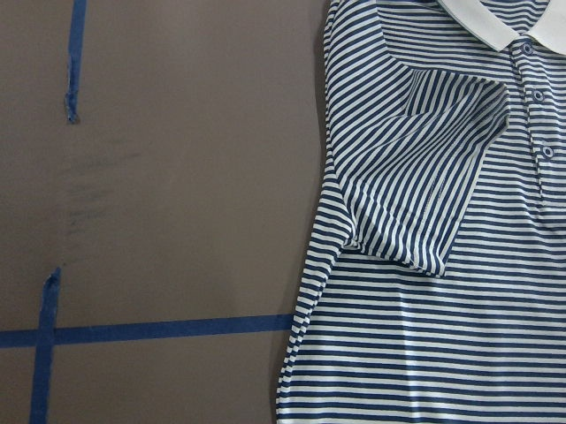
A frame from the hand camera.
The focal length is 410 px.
Distance of the folded sleeve at pixel <424, 169> from the lens? A rough figure will do. Roughly 31cm
Where along the depth axis is the surface at <287, 307>, counting from the camera? A rough figure will do. Roughly 27cm
Estimate the depth separation of the surface at <489, 88> relative to the surface at <453, 387>. A rough figure will do. Roughly 4cm
I want to know how far the surface at <18, 140> is from the camera. A rough figure will do. Roughly 28cm
What depth would a depth sensor at the camera report for the surface at <109, 363>? A rough figure will do. Roughly 25cm
I want to know how far the surface at <59, 301> is from the camera. A rough figure will do. Roughly 25cm
